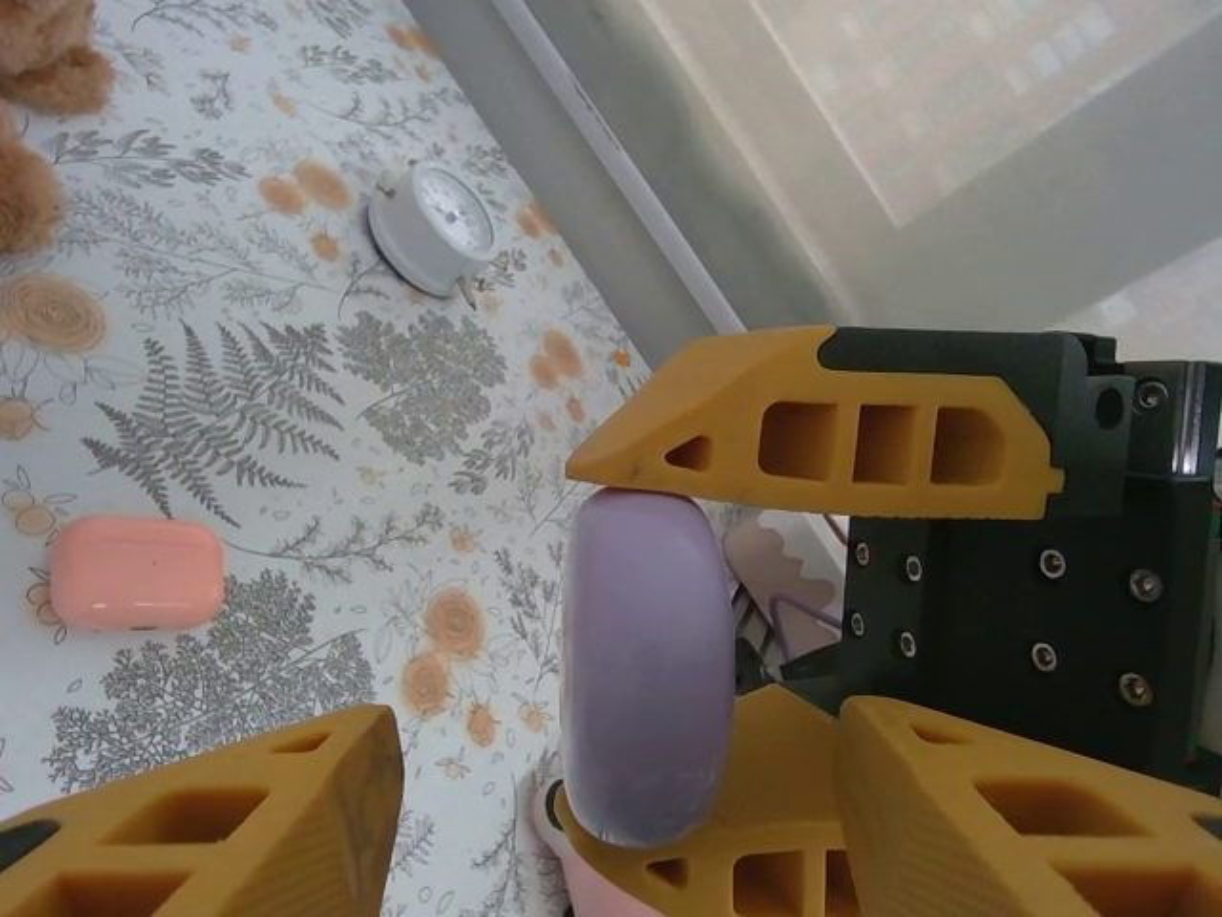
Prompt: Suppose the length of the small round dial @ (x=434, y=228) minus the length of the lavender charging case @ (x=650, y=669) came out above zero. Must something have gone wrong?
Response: No.

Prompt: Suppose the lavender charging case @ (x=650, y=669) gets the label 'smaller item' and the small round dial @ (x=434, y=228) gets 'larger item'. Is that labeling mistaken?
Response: No.

